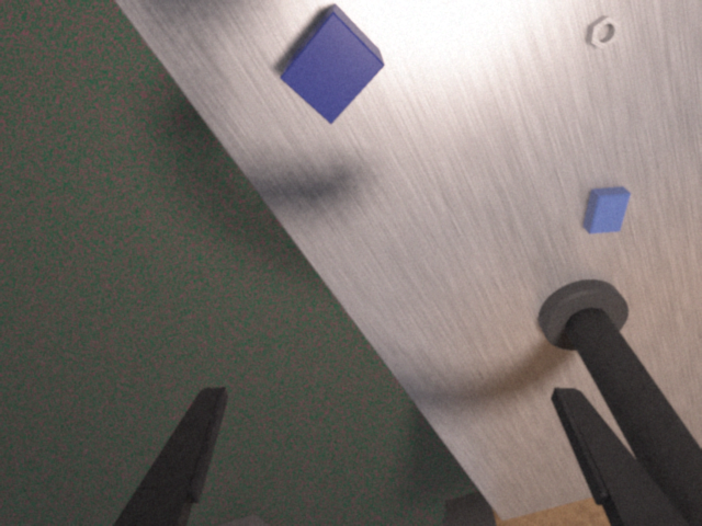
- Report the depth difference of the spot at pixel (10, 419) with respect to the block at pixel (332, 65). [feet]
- approximately 4.8 ft
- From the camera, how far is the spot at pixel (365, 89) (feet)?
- approximately 1.2 ft
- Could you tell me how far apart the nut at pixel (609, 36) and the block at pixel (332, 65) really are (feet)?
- approximately 0.7 ft
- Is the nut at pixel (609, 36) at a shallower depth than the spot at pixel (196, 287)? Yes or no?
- yes
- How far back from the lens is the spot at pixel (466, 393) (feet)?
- approximately 1.9 ft
